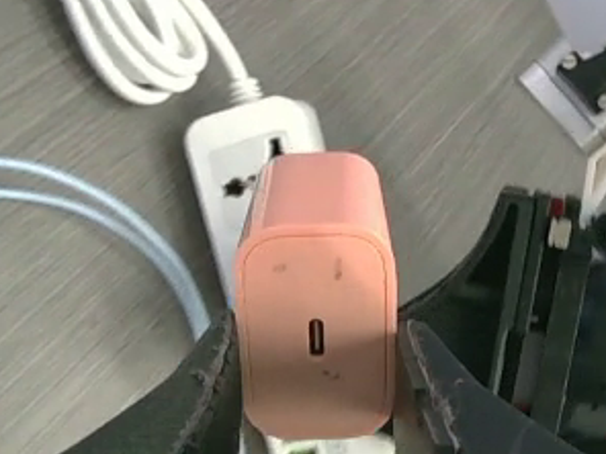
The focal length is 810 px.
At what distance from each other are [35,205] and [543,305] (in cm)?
18.8

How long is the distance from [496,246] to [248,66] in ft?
0.516

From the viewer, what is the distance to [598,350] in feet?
0.891

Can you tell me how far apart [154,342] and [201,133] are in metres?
0.085

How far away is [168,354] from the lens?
12.91 inches

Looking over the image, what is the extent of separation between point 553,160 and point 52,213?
0.350 meters

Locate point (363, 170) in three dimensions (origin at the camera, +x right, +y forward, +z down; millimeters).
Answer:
(12, 155, -11)

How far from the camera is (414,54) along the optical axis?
0.457 m

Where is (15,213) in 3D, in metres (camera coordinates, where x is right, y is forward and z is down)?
(-0.104, 0.298, -0.005)

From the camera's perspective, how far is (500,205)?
0.279 meters

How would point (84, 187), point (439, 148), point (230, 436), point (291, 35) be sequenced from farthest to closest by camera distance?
point (439, 148), point (291, 35), point (84, 187), point (230, 436)

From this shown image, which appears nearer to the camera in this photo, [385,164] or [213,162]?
[213,162]

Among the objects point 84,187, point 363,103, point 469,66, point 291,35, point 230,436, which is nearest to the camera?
point 230,436

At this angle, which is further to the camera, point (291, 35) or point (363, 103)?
point (363, 103)

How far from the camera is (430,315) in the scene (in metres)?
0.295

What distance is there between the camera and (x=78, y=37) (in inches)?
12.75

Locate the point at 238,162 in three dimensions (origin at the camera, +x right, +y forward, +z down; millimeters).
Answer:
(-26, 325, -26)

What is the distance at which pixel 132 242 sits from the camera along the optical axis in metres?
0.326

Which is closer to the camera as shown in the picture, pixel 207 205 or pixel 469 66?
pixel 207 205

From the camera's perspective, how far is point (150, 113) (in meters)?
0.341

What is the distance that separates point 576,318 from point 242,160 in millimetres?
142

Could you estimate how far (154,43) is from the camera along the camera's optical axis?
12.76 inches

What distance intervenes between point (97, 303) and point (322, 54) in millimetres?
177
